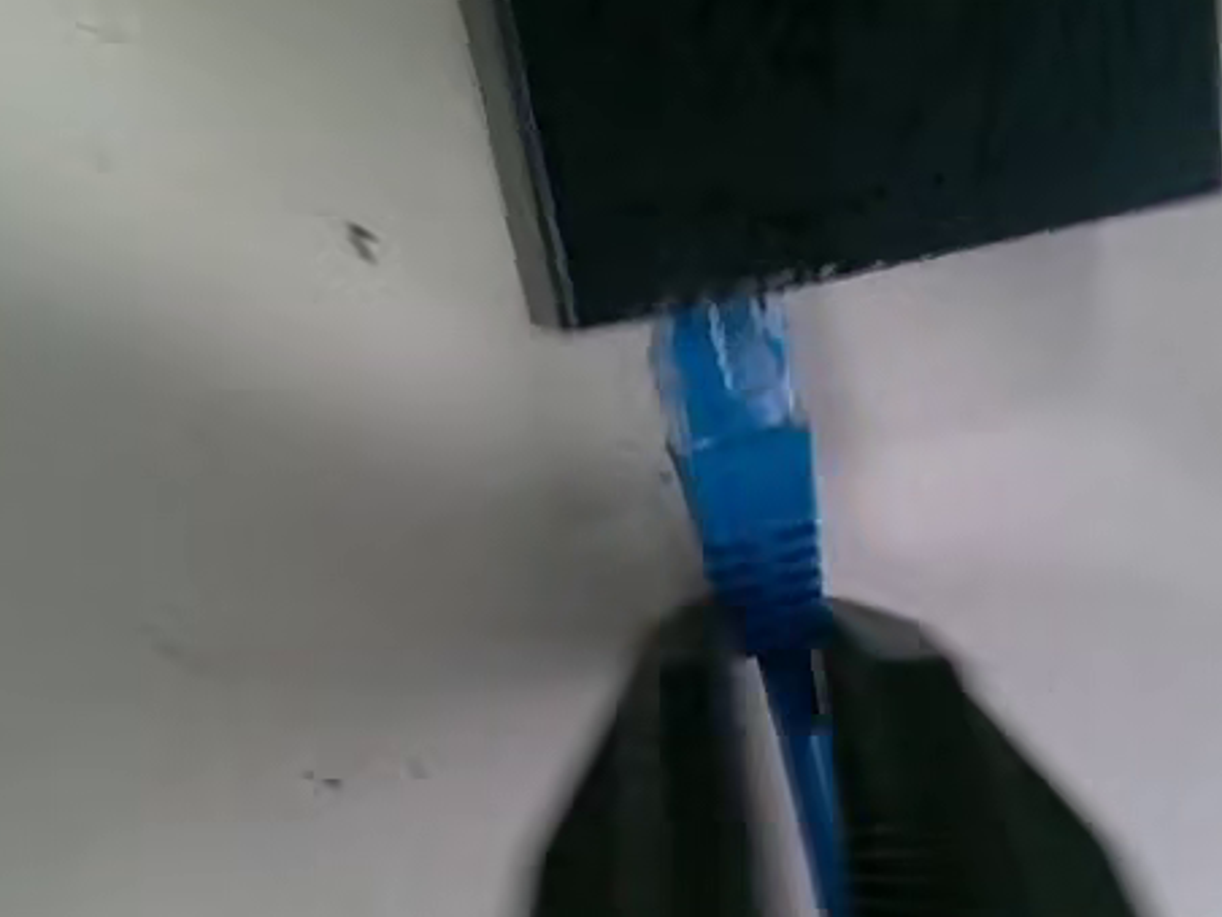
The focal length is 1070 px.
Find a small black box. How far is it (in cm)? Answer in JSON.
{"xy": [717, 125], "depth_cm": 6.5}
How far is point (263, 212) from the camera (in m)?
0.09
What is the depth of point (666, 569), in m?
0.10
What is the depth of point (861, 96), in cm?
6.6
